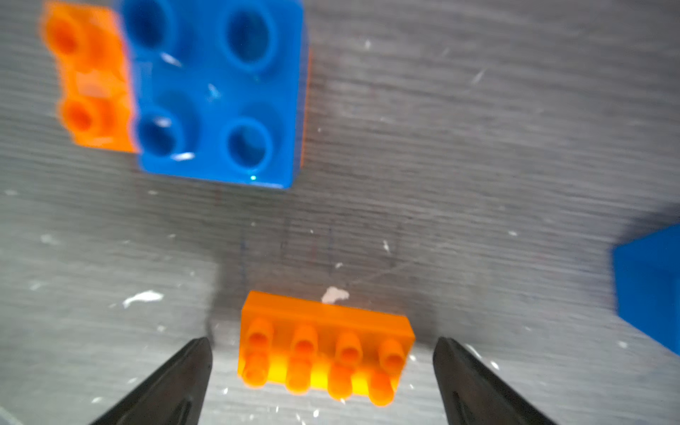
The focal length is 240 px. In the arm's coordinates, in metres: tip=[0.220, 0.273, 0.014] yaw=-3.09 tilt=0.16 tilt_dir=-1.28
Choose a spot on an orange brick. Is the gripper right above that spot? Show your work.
Orange brick: at (326, 353)
Spot straight below the gripper: (333, 349)
Gap right in the picture ≈ -0.003 m
Gap up in the picture ≈ 0.006 m
Picture right, in the arm's axes = (cos(yaw), sin(yaw)) = (cos(-3.09), sin(-3.09)) = (-0.999, -0.052)
Picture up, in the arm's axes = (-sin(yaw), cos(yaw)) = (0.052, -0.999)
Move = gap right × picture right + gap up × picture up = -0.003 × (-0.999, -0.052) + 0.006 × (0.052, -0.999) = (0.003, -0.006) m
Target = tip + move = (0.220, 0.273) + (0.003, -0.006) = (0.223, 0.267) m
Length of the move = √(0.003² + (-0.006)²) = 0.007 m
Lined up (within 0.02 m)? 0.007 < 0.02, so yes
